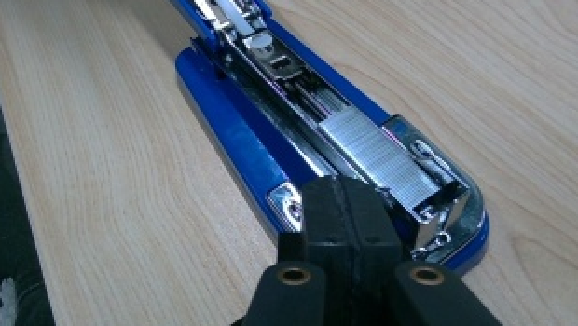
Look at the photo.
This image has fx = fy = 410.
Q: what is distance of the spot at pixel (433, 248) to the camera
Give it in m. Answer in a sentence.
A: The estimated depth of the spot at pixel (433, 248) from the camera is 0.10 metres.
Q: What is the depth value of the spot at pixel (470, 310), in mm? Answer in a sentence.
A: Seen from the camera, the spot at pixel (470, 310) lies at a depth of 59 millimetres.
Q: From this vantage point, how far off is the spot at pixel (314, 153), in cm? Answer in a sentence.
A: The spot at pixel (314, 153) has a depth from the camera of 12 centimetres.
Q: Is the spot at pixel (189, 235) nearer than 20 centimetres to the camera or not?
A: Yes
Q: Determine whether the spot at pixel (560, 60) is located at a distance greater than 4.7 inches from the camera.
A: Yes
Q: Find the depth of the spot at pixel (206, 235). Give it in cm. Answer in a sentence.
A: The spot at pixel (206, 235) is at a depth of 14 centimetres.
